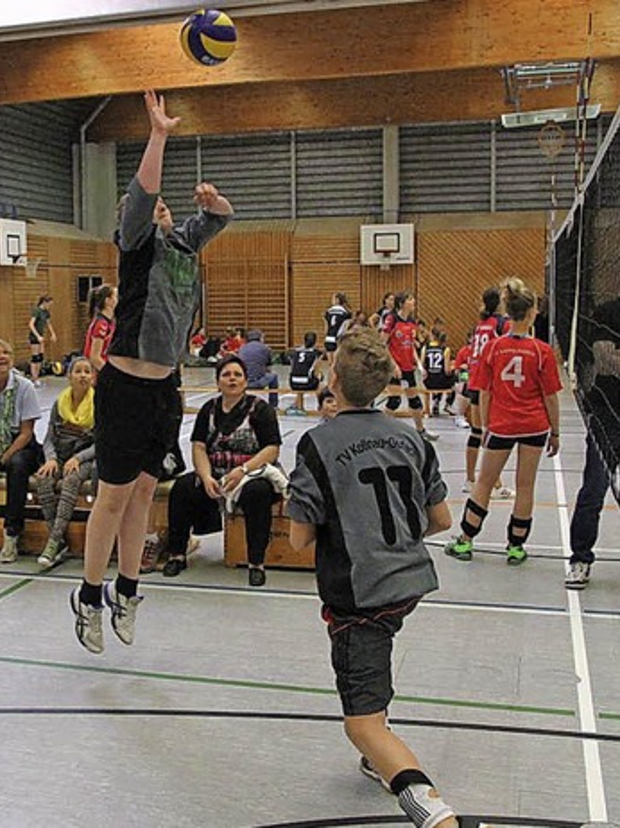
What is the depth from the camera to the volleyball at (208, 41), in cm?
439.8
